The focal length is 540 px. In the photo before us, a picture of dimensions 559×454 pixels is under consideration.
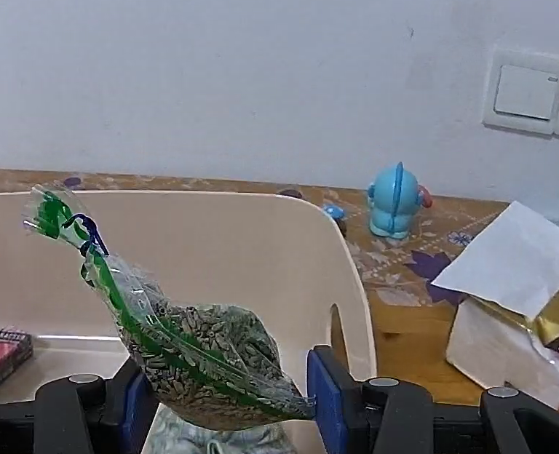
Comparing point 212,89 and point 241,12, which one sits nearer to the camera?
point 241,12

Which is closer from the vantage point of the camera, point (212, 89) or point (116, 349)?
point (116, 349)

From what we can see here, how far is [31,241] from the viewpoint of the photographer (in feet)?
1.106

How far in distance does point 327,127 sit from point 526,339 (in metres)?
0.325

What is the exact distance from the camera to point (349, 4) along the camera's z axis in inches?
19.70

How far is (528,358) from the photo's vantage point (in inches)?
12.44

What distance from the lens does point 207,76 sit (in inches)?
21.50

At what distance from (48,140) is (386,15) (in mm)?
404

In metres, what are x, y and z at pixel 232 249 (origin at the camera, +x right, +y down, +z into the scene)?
(-0.030, 0.014, 0.346)

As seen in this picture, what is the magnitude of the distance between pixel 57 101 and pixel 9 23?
4.28 inches

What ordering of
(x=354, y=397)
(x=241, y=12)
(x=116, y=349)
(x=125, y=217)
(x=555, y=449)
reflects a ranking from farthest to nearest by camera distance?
(x=241, y=12), (x=116, y=349), (x=125, y=217), (x=354, y=397), (x=555, y=449)

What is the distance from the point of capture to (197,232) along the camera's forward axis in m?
0.340

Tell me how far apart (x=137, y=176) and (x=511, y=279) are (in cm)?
42.4

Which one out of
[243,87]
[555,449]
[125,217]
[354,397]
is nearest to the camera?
[555,449]

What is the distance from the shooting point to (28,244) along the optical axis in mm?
338

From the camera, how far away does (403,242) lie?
510 millimetres

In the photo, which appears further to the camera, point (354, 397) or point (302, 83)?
point (302, 83)

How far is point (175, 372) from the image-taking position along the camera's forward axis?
0.380 ft

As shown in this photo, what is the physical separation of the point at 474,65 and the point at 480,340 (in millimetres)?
306

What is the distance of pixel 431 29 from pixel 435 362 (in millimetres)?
324

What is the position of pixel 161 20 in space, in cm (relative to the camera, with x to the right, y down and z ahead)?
(-11.7, -21.2, 51.7)

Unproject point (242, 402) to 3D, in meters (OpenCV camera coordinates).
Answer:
(-0.008, 0.041, 0.123)

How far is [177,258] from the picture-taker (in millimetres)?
348
